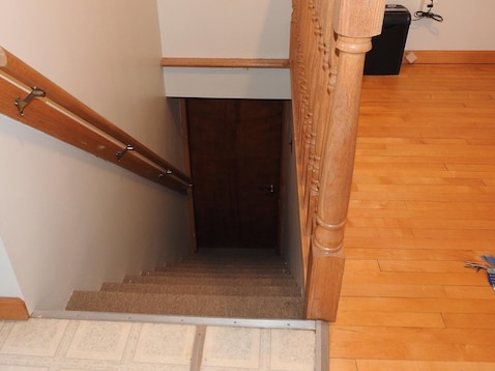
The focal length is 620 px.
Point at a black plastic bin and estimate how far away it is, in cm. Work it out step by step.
Pixel: (388, 43)
Endpoints: (377, 75), (402, 6)
Span in pixels = √((402 - 377)² + (75 - 6)²) = 73 px
Actual span ≈ 39.0 cm
Depth = focal length × actual span / span in pixels = 620 × 39.0 / 73 = 331.2 cm
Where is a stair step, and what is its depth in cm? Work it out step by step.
Pixel: (186, 304)
Endpoints: (68, 302), (300, 308)
Span in pixels = √((300 - 68)² + (308 - 302)²) = 232 px
Actual span ≈ 86.8 cm
Depth = focal length × actual span / span in pixels = 620 × 86.8 / 232 = 232.0 cm
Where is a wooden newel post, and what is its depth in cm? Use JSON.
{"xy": [343, 115], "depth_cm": 157.3}
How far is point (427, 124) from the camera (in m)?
2.916
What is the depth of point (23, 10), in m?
1.913
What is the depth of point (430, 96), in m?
3.180
